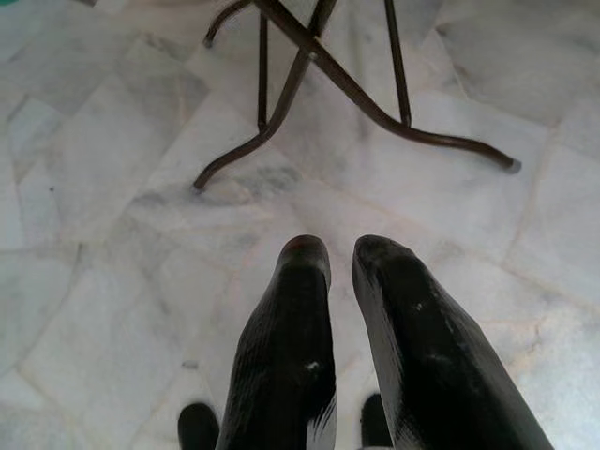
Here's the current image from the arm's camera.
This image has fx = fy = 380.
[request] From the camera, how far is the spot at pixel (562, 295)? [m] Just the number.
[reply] 0.622
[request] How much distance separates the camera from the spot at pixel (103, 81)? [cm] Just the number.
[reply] 101.0
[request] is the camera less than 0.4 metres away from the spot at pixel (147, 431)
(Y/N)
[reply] N
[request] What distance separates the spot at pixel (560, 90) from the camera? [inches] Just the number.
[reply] 30.9
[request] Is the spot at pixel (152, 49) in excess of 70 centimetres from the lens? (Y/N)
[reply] Y
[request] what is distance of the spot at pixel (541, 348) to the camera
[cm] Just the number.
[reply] 60.3
